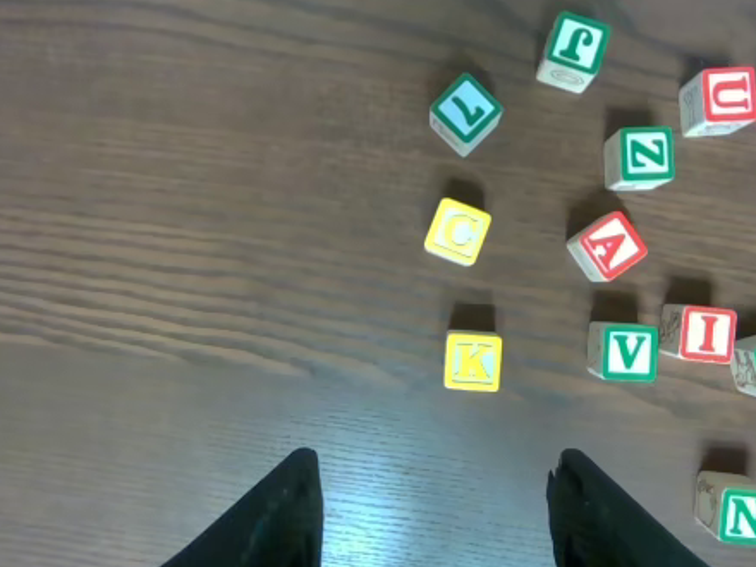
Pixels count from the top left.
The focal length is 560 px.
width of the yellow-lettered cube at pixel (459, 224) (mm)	28
